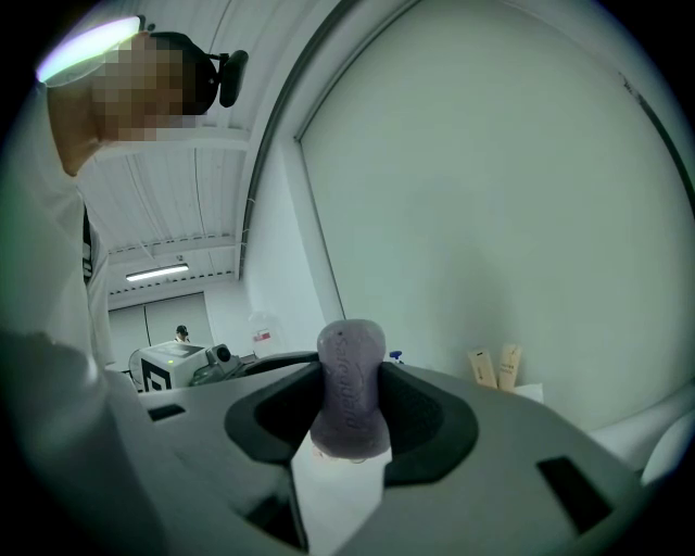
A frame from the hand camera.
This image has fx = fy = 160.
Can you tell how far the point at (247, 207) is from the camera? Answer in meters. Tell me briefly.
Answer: The point at (247, 207) is at a depth of 1.94 m.
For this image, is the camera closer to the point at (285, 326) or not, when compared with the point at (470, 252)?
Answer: no
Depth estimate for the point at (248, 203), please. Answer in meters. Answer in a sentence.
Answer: Along the camera's viewing axis, the point at (248, 203) is 1.88 m out.
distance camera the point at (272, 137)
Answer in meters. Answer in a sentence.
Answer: The camera's distance to the point at (272, 137) comes out to 1.14 m.
